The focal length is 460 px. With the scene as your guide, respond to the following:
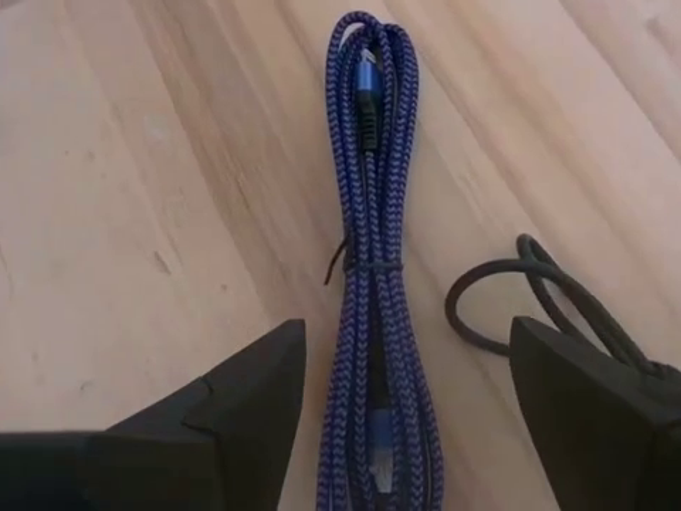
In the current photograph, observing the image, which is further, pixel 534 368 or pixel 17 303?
pixel 17 303

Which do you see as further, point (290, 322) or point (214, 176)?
point (214, 176)

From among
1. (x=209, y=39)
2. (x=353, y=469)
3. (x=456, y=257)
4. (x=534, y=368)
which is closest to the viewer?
(x=534, y=368)

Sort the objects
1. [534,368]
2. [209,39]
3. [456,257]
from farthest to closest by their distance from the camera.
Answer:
[209,39] > [456,257] > [534,368]

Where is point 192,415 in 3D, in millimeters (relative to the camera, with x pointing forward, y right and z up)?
(62, -20, -21)

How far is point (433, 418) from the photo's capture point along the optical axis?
0.13 meters

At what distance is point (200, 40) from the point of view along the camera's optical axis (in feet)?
0.55

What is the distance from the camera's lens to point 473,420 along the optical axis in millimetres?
132

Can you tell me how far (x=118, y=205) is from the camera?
15.5 cm

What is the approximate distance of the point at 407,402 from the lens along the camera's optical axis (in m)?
0.12

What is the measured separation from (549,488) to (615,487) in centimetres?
7.1

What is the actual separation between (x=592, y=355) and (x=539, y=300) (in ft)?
0.19

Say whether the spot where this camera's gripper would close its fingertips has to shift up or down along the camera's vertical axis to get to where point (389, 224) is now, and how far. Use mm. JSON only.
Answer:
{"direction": "up", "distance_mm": 28}

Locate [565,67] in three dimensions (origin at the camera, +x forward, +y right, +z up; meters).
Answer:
(0.157, 0.079, 0.066)

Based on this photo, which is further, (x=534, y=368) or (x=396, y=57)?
(x=396, y=57)

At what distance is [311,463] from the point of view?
13.2 centimetres

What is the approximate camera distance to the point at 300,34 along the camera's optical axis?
0.545ft

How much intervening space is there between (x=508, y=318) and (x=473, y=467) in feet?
0.15

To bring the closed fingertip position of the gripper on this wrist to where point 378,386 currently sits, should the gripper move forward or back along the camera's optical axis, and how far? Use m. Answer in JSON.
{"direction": "forward", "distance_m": 0.022}

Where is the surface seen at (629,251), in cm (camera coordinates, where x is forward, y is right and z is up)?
(14.1, 9.2, 0.1)

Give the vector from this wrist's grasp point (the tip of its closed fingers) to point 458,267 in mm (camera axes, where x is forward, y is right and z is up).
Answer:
(35, 20, 16)

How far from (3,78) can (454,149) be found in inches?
6.29

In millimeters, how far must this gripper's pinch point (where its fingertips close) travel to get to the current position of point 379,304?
26

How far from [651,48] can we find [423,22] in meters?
0.08

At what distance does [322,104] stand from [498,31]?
0.07 m

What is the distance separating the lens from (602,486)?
69mm

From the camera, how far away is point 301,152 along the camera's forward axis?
155mm
